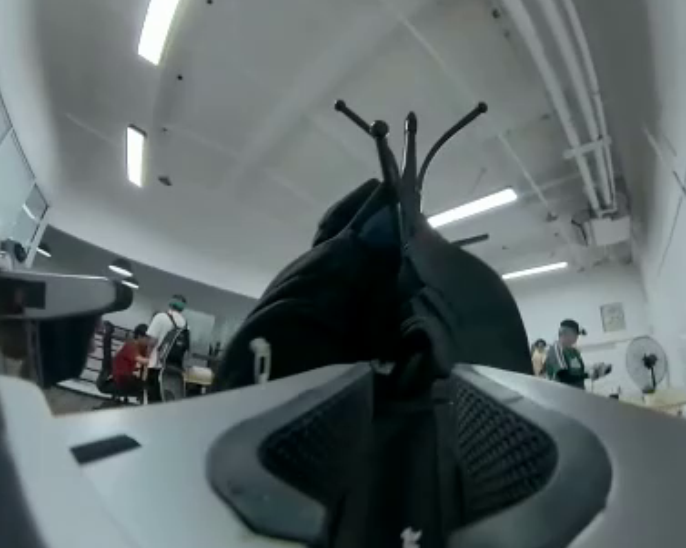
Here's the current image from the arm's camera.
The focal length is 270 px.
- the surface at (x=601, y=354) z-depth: 338 cm.
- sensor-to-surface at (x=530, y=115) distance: 208 cm.
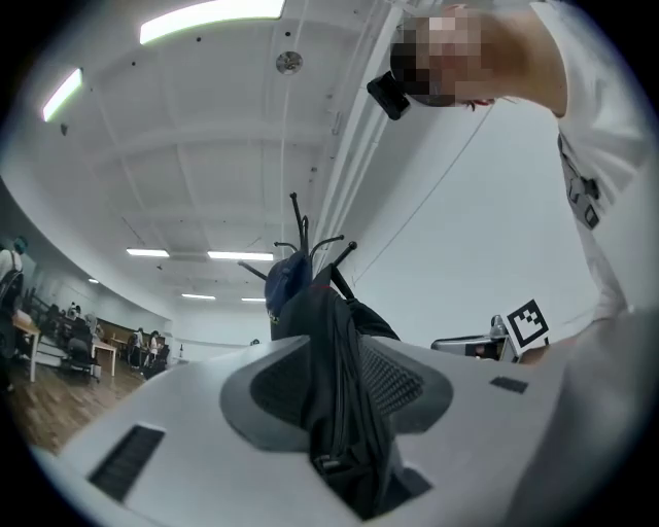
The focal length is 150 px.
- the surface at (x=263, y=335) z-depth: 460 cm.
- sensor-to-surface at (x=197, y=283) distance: 421 cm.
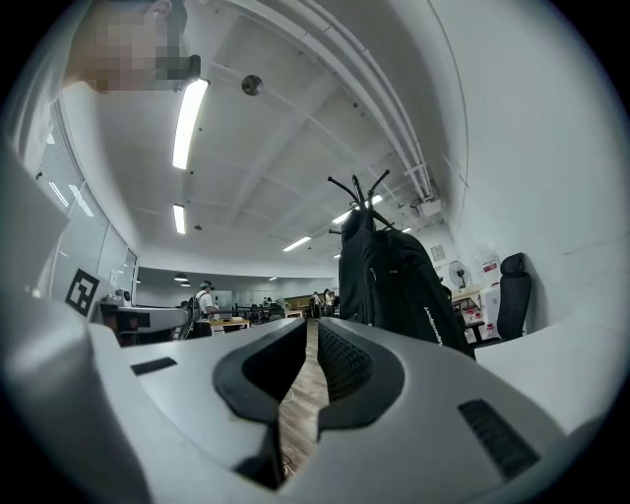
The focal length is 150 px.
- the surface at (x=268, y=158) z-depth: 255 cm.
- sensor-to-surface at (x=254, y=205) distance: 375 cm.
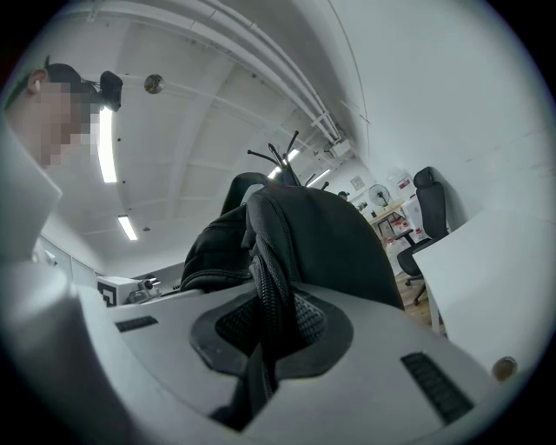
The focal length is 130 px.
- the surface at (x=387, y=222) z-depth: 301 cm.
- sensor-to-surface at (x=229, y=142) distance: 264 cm.
